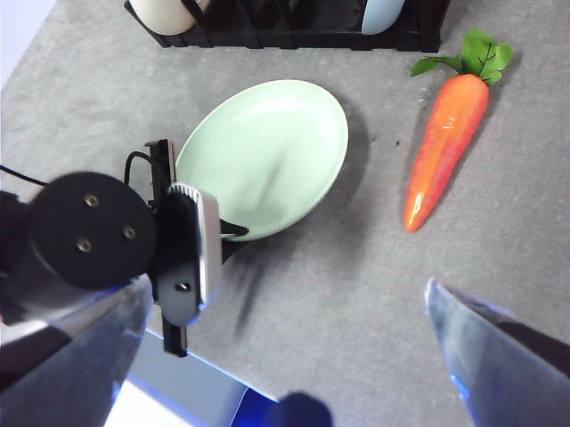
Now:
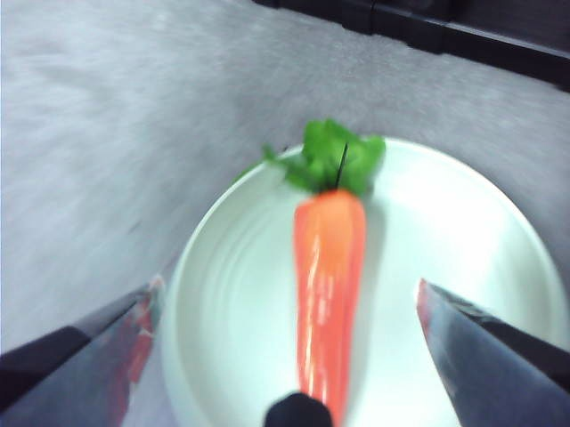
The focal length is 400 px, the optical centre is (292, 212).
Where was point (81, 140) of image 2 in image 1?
[114, 149]
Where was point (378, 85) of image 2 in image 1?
[267, 75]
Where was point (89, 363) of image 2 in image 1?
on the gripper
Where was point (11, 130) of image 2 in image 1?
[72, 155]
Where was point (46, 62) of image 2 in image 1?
[86, 113]
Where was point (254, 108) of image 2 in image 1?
[206, 104]
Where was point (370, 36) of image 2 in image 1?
[261, 50]
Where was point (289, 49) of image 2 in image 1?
[220, 69]
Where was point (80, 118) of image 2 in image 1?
[112, 137]
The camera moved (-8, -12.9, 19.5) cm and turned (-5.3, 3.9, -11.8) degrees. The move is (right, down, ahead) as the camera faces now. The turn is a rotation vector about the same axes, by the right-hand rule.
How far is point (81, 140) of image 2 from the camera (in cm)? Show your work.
Match in image 1: (114, 149)
Lens distortion: small
Without the rotation = (114, 149) rotated by (5.3, -3.9, 11.8) degrees = (98, 68)
Shift in y = 68 - 140 = -72 px
Pixels from centre = 68 - 212 = -144 px
Depth = (focal length * move down - pixels from centre * move ahead) / shift = (400 * (-12.9) - (-144) * 19.5) / (-72) = (-5160 - (-2808)) / (-72) = -2352 / (-72) = 32.7 cm
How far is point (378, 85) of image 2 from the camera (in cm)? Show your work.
Match in image 1: (267, 75)
Lens distortion: small
Without the rotation = (267, 75) rotated by (5.3, -3.9, 11.8) degrees = (272, 27)
Shift in x = 272 - 378 = -106 px
Pixels from centre = 272 - 292 = -20 px
Depth = (focal length * move right - pixels from centre * move ahead) / shift = (400 * (-8) - (-20) * 19.5) / (-106) = (-3200 - (-390)) / (-106) = -2810 / (-106) = 26.5 cm
